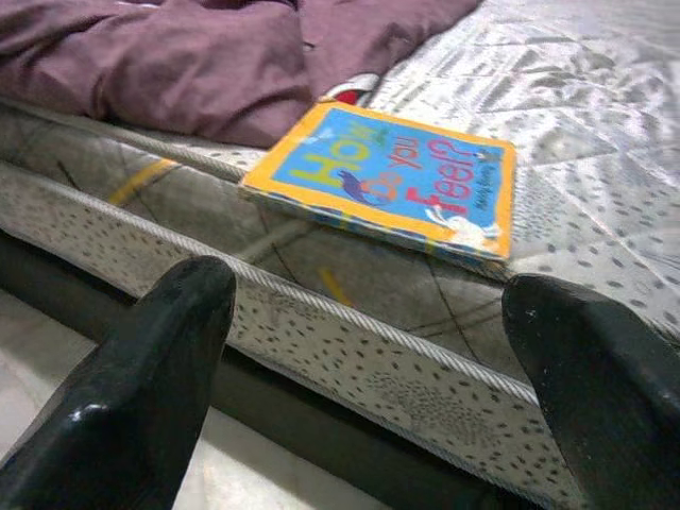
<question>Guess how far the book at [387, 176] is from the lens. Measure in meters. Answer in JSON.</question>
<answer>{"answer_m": 0.338}</answer>
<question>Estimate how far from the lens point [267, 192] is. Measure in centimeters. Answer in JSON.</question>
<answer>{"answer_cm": 30.7}</answer>
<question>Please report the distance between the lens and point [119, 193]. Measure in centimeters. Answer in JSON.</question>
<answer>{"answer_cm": 40.2}</answer>
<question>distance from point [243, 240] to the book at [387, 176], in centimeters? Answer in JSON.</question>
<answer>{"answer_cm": 12.8}</answer>
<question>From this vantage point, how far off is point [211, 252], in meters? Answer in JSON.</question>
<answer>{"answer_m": 0.374}</answer>
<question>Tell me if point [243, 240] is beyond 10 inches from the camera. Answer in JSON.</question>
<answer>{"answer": true}</answer>
